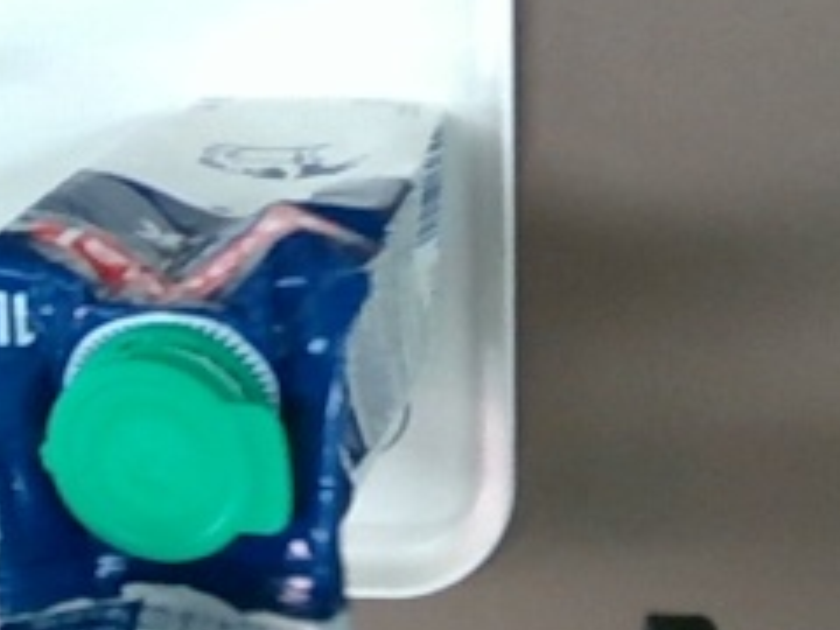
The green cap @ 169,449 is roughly three centimetres across.
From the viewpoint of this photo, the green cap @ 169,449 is eighteen centimetres away.
